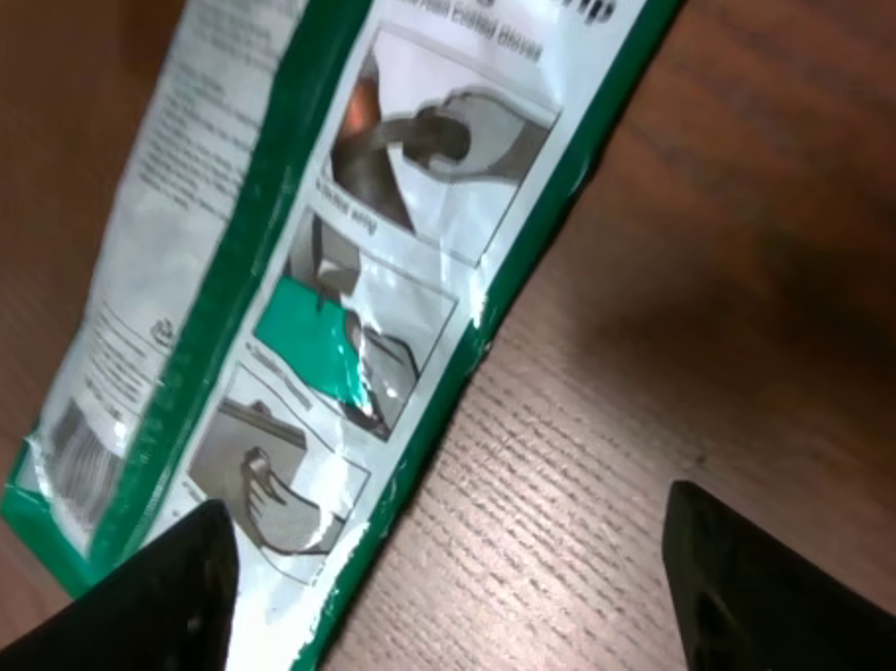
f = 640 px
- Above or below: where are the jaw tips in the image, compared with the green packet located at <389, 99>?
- Below
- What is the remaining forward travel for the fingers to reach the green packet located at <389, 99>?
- Approximately 3.3 in
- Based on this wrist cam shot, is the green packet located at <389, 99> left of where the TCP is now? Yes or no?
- Yes
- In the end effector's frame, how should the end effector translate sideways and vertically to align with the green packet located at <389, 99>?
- Left 0.4 in and up 2.1 in
